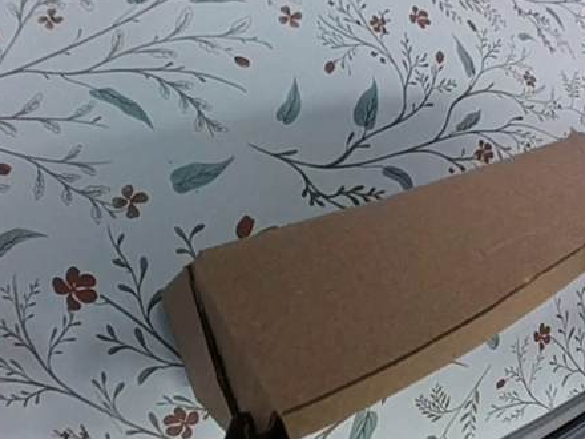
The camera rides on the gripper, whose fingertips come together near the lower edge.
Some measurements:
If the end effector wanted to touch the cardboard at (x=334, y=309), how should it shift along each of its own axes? right: 1.6 cm; up: 2.7 cm; forward: 1.3 cm
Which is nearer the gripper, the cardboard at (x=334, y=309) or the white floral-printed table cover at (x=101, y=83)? the cardboard
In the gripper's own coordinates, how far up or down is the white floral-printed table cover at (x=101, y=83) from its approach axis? up: 5.2 cm
